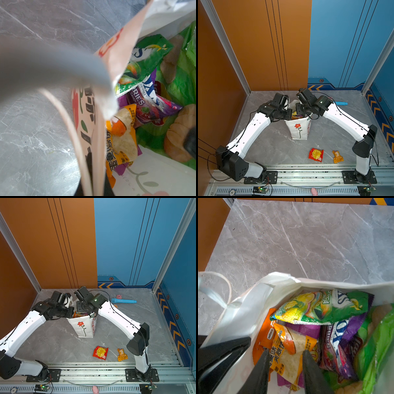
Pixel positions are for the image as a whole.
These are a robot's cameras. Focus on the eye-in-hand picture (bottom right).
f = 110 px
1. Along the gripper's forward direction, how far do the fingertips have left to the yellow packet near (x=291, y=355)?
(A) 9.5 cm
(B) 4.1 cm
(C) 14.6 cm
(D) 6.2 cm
D
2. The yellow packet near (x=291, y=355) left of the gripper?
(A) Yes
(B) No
B
